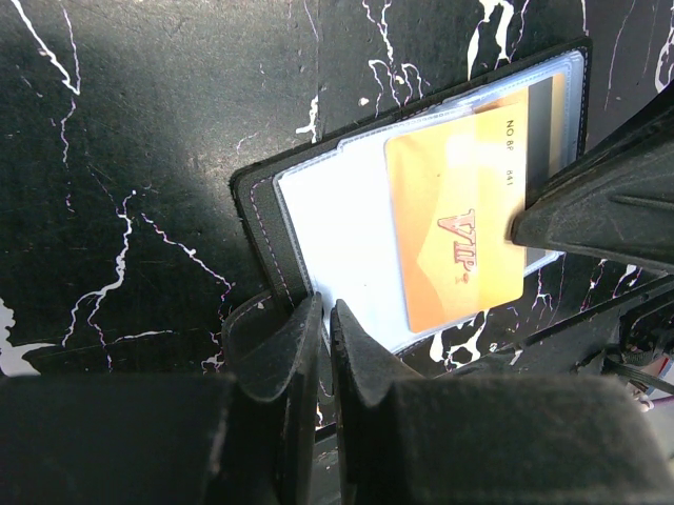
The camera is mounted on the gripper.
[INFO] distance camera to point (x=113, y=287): 0.12m
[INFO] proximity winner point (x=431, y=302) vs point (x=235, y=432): point (x=235, y=432)
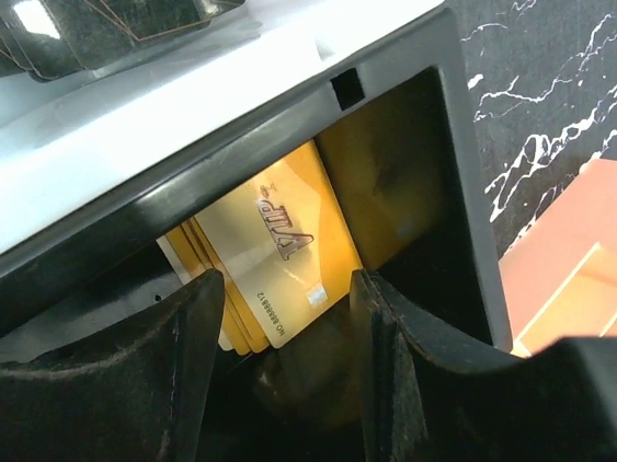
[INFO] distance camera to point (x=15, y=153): 0.07m
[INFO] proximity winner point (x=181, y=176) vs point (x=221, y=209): point (x=181, y=176)
